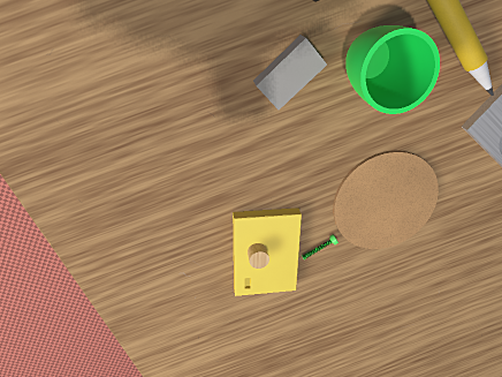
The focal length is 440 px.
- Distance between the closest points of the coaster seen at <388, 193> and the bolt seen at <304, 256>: 0.6 cm
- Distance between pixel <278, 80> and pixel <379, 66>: 8.3 cm
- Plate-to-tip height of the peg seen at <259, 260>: 1.4 cm
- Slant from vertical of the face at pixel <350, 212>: 90°
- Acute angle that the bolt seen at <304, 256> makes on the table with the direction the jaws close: 31°
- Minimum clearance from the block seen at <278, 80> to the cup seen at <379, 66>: 1.4 cm
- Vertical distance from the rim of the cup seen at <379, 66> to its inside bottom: 5.4 cm
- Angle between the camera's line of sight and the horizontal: 63°
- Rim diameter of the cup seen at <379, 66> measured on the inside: 4.7 cm
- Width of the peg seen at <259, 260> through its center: 1.7 cm
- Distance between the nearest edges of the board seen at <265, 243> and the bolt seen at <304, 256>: 0.5 cm
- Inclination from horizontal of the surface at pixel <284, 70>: 0°
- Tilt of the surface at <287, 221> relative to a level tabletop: 1°
